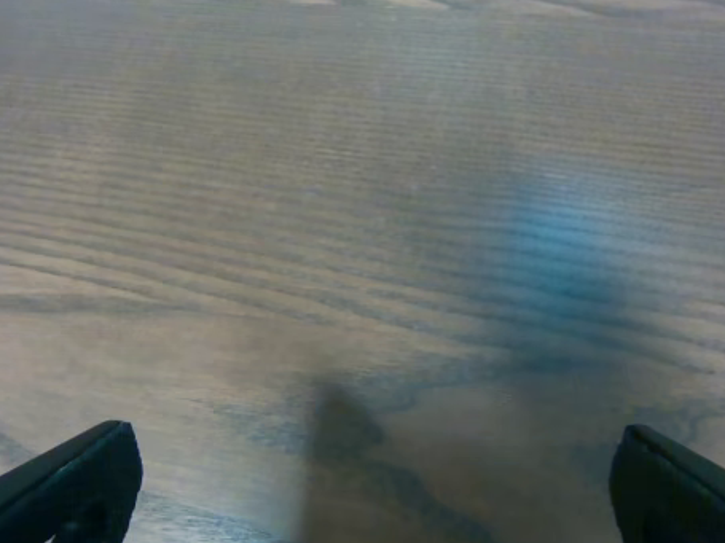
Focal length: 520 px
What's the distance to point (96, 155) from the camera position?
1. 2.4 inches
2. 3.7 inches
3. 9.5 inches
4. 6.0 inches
3
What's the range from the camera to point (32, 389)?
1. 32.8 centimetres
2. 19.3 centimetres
2
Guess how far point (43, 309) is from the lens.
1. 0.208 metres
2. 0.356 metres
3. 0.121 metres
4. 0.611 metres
1
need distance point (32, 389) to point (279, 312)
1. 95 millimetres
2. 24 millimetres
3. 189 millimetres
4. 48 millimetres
1
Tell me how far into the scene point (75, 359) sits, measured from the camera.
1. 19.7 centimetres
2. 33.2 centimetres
1
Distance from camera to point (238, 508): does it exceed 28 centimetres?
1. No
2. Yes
1
